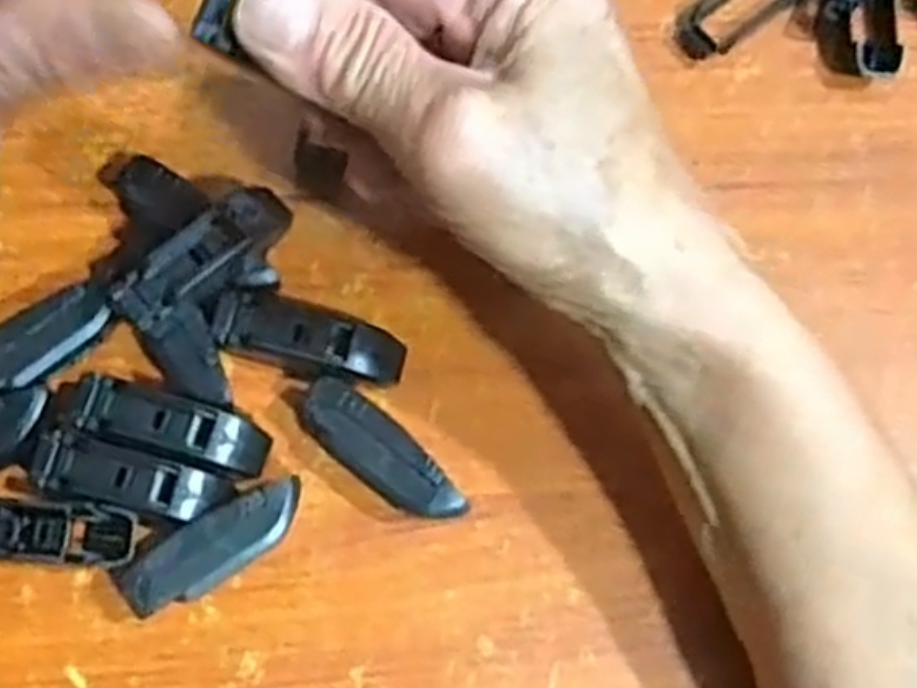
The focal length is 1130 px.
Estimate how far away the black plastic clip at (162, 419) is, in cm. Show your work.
Edge pixels: (58, 392), (270, 453)
Actual size: about 6.2 cm
Size in pixels = sqrt((270 - 58)^2 + (453 - 392)^2) = 221 px
Depth = focal length * actual size / size in pixels = 1130 * 6.2 / 221 = 31.7 cm
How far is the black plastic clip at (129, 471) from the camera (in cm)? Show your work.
Edge pixels: (29, 454), (210, 509)
Actual size: about 5.2 cm
Size in pixels = sqrt((210 - 29)^2 + (509 - 454)^2) = 189 px
Depth = focal length * actual size / size in pixels = 1130 * 5.2 / 189 = 31.1 cm
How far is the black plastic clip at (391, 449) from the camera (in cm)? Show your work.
Edge pixels: (304, 386), (458, 518)
Actual size: about 5.7 cm
Size in pixels = sqrt((458 - 304)^2 + (518 - 386)^2) = 203 px
Depth = focal length * actual size / size in pixels = 1130 * 5.7 / 203 = 31.7 cm
